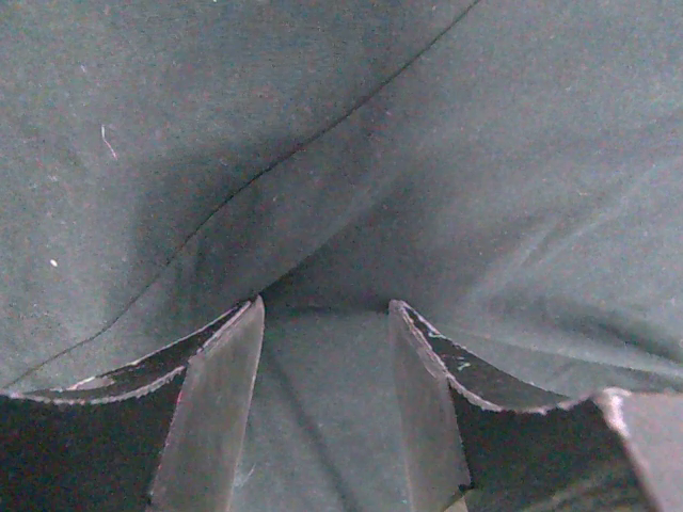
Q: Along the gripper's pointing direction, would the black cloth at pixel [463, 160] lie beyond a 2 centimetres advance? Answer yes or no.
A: yes
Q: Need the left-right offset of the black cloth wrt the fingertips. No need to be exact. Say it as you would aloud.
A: right five centimetres
